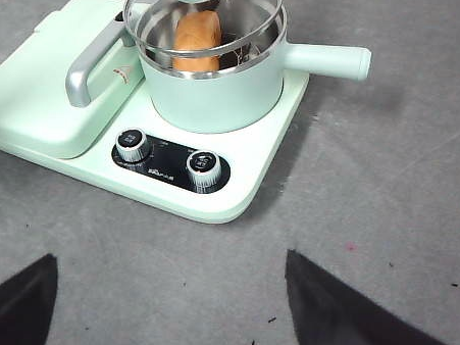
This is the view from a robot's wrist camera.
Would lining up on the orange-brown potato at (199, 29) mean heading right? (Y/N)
Y.

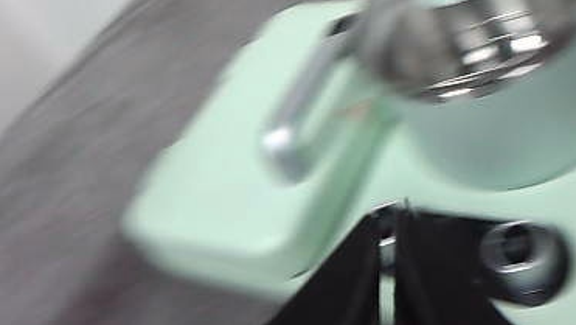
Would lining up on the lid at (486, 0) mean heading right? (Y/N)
Y.

